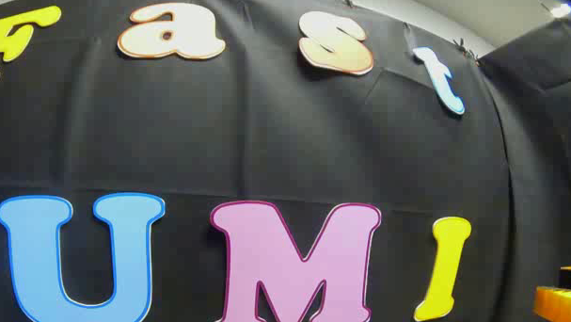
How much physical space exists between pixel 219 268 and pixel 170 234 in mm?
104

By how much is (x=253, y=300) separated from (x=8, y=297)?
0.46 m

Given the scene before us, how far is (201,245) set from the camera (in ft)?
1.48

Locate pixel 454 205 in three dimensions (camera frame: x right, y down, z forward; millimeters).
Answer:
(422, 90, 652)

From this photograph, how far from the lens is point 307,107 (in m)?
0.58

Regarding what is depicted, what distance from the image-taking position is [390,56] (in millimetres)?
704

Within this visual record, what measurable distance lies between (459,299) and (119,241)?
2.674 feet

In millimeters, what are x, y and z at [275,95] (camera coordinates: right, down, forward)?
(-14, -140, 560)

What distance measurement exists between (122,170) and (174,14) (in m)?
0.41

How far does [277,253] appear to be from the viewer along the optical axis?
48.6 cm

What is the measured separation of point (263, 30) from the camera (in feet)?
1.98

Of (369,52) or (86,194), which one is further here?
(369,52)

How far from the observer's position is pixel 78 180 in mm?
406

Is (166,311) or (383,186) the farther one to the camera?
(383,186)

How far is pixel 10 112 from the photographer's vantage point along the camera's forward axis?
39.2 cm

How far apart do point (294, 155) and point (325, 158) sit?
0.06 metres

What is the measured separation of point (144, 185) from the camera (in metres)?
0.44

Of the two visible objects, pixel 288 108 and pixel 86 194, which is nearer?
pixel 86 194

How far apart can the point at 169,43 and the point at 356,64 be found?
401mm

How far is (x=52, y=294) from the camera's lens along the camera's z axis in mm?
339

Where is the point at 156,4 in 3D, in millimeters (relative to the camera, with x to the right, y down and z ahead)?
(-245, -425, 556)
